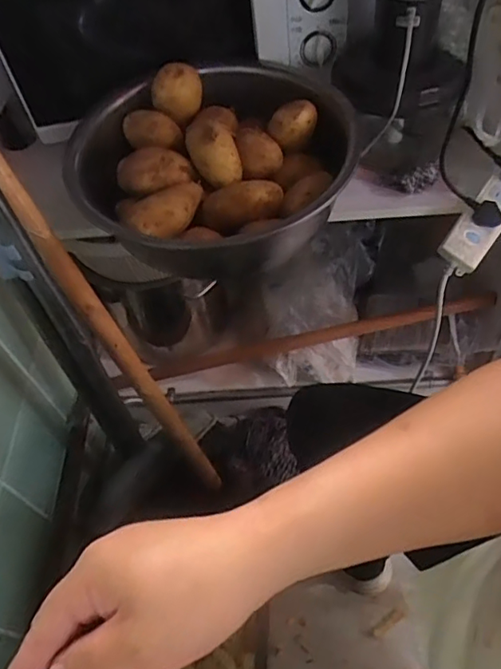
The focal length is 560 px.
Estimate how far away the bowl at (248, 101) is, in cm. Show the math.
Opposite edges: (61, 168), (355, 166)
Real size ≈ 37.6 cm
Apparent size = √((355 − 61)² + (168 − 166)²) = 294 px
Distance from the camera = focal length × real size / apparent size = 560 × 37.6 / 294 = 71.6 cm
